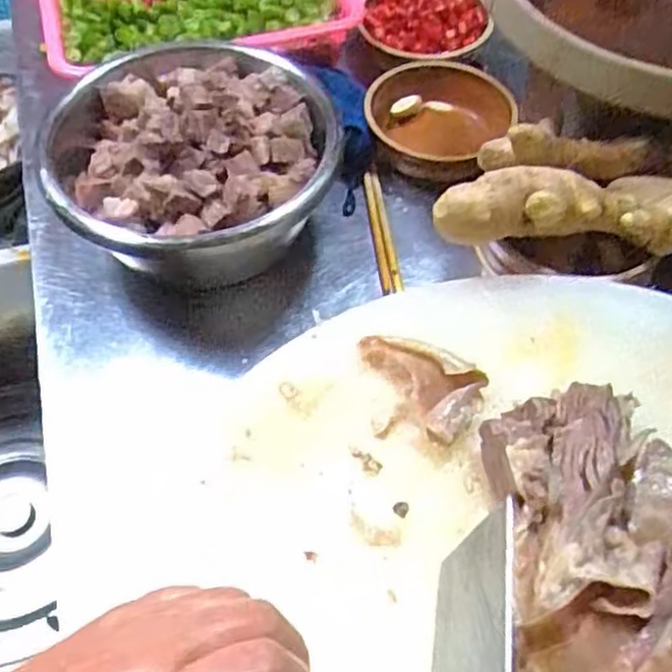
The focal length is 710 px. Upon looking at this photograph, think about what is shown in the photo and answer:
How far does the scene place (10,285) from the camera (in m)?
0.83

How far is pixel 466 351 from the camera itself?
366mm

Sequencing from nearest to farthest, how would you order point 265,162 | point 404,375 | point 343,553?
point 343,553 → point 404,375 → point 265,162

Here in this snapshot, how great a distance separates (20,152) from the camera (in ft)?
2.82

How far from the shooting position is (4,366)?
1.02 meters

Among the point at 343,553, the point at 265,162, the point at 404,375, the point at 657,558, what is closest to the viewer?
the point at 657,558

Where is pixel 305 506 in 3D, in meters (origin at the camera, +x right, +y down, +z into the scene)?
(-0.014, 0.079, 0.329)

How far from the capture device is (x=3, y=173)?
855 millimetres

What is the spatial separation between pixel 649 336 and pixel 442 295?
11.2 cm

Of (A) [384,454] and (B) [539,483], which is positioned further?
(A) [384,454]

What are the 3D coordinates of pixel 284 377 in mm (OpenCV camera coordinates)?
(-27, 21, 367)

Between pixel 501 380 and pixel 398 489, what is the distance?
0.08 metres

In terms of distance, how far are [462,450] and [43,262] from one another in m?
0.31

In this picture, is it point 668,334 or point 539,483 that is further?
point 668,334

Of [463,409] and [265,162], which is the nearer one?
[463,409]

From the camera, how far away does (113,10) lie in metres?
0.63

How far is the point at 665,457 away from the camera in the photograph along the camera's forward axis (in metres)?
0.31

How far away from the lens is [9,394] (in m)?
1.06

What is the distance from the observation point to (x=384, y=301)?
0.39 m

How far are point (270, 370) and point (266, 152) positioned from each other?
0.553 feet

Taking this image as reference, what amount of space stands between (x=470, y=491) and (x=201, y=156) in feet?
0.86

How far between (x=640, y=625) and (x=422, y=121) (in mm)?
425

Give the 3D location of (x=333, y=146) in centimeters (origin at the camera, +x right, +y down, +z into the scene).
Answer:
(-0.2, -12.2, 45.4)
